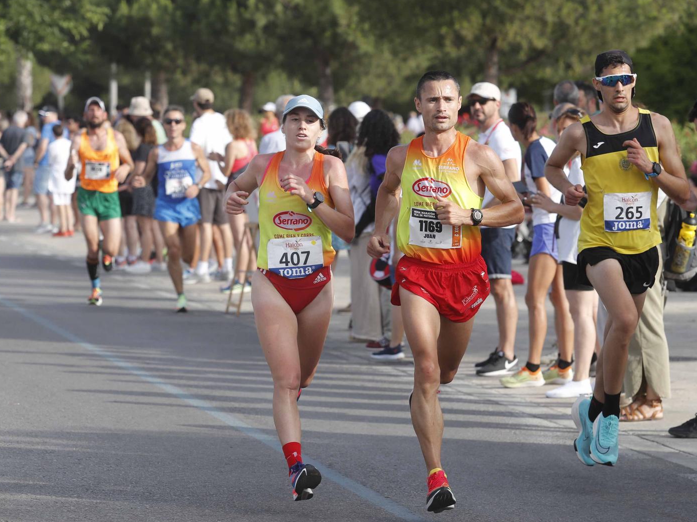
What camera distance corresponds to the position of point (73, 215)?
46869mm

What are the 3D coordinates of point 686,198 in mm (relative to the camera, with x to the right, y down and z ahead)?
(1685, -313, 13618)

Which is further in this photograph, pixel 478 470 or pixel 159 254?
pixel 159 254

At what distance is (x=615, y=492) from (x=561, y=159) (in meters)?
1.79

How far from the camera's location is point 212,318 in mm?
26863

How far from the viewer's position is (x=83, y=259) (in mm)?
38201

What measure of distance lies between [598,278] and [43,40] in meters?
56.9

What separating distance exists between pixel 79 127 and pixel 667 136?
2827 centimetres

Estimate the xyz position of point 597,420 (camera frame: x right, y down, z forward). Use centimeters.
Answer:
(126, 80, 1377)

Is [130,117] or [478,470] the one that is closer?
[478,470]

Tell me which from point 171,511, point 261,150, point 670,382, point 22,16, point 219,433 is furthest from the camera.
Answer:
point 22,16

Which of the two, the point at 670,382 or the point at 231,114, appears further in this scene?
the point at 231,114

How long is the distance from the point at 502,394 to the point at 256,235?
1050 cm

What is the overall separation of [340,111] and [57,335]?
10.7 ft

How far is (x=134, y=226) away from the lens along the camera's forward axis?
36023mm

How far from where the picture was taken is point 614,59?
13.6 meters

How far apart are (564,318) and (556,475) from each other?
5738mm

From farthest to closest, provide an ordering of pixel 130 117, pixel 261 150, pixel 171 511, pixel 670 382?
pixel 130 117 > pixel 261 150 > pixel 670 382 > pixel 171 511

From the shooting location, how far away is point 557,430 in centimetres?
1654

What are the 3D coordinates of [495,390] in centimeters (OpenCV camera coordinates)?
(104, 92, 1940)

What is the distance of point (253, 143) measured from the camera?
29496mm

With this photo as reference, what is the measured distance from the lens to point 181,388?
18945 mm

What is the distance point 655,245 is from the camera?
13696 millimetres
